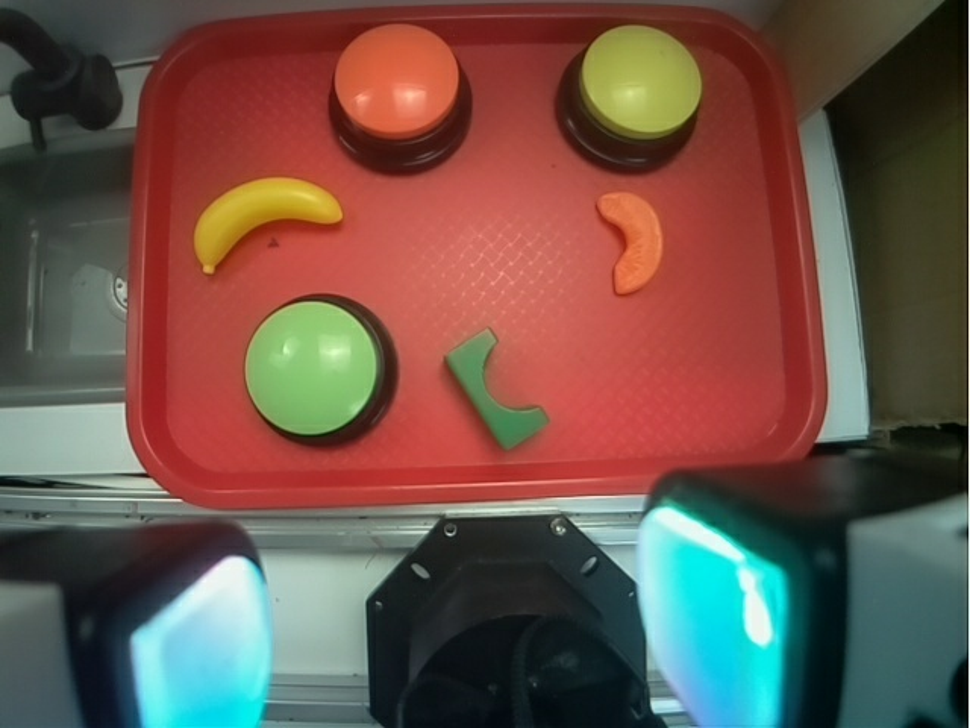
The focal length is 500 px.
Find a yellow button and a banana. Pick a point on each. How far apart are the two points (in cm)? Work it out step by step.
Yellow button: pixel (638, 85), depth ≈ 27.4 cm
Banana: pixel (261, 214), depth ≈ 27.7 cm
Gap across the image ≈ 22.5 cm
Depth gap = 27.7 − 27.4 = 0.3 cm
Distance = √(gap across the image² + depth gap²) = √(22.5² + 0.3²) = 22.5 cm
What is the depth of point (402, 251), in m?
0.295
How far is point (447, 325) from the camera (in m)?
0.293
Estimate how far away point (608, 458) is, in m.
0.291
